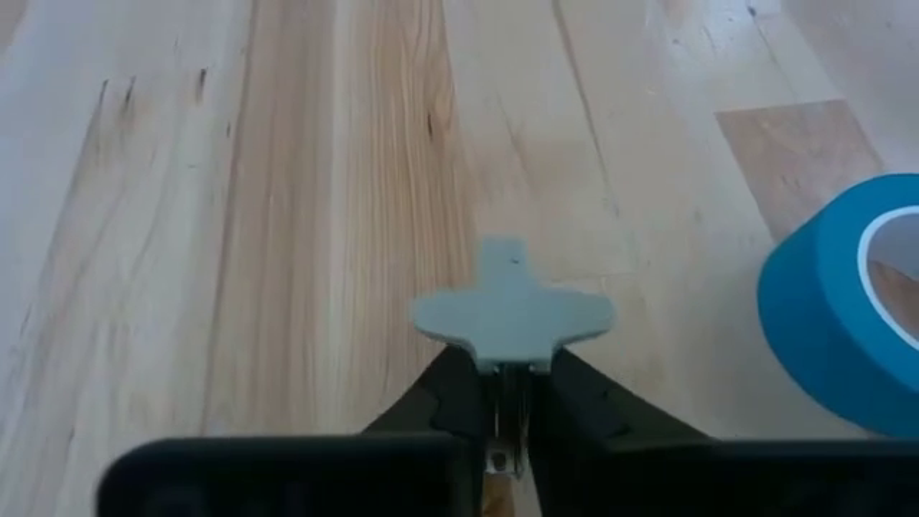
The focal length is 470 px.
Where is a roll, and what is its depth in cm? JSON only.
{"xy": [847, 338], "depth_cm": 10.1}
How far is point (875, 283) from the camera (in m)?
0.130
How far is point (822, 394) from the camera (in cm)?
11.4
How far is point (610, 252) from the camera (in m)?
0.138
